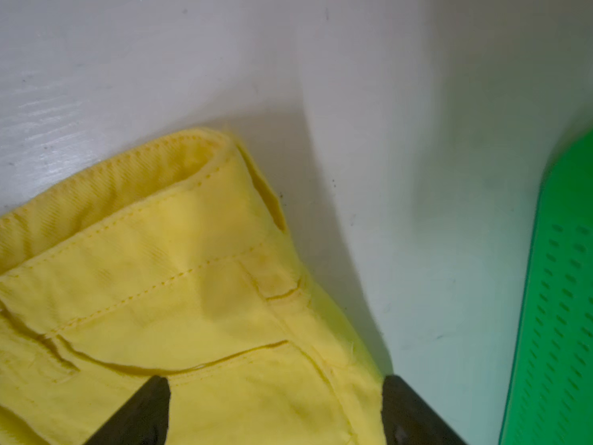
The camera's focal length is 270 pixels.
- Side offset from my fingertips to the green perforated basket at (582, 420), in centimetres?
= 15.0 to the right
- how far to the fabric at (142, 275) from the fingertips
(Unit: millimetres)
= 68
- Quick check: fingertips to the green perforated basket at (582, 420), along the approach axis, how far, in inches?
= 0.6
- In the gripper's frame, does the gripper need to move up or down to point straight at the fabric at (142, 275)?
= up
